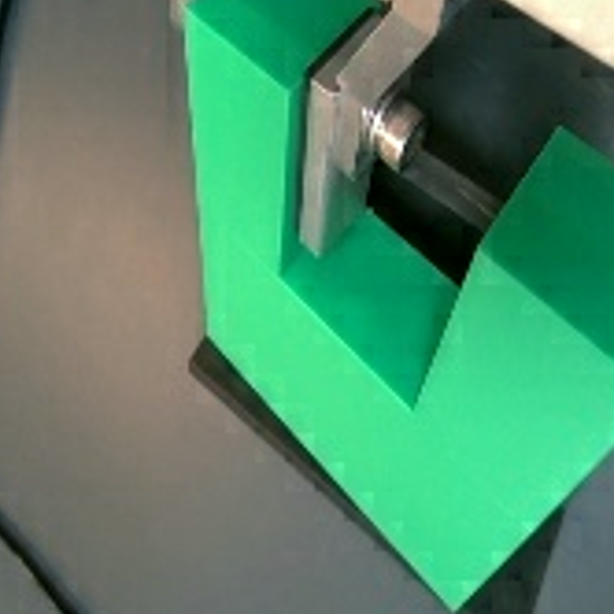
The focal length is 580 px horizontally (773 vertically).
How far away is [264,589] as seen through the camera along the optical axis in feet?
0.805

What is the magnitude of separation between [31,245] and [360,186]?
189mm

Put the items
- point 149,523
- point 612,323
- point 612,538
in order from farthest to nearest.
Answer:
1. point 149,523
2. point 612,538
3. point 612,323

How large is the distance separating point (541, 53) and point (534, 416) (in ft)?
0.355

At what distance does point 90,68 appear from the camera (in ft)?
0.775

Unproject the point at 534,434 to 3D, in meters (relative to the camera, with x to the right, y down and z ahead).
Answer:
(0.040, 0.017, 0.109)

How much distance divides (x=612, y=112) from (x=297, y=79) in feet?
0.375

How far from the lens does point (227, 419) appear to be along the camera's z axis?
23.9cm

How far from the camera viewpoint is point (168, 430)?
25.1cm

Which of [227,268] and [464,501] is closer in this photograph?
[464,501]

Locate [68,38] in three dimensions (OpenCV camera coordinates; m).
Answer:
(-0.103, -0.087, 0.238)

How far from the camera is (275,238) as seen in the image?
0.136 meters

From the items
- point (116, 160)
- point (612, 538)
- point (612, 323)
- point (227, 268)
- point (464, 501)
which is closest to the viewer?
point (612, 323)

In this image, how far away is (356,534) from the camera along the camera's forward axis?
0.743ft

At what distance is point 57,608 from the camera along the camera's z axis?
11.21 inches

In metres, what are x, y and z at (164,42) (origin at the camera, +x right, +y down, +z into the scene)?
(-0.057, -0.079, 0.223)

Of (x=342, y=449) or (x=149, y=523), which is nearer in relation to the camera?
(x=342, y=449)

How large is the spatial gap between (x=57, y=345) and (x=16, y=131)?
0.257 ft

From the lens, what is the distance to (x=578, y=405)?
9.8 cm

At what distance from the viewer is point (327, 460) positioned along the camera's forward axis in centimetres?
17.6

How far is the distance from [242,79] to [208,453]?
0.156 metres
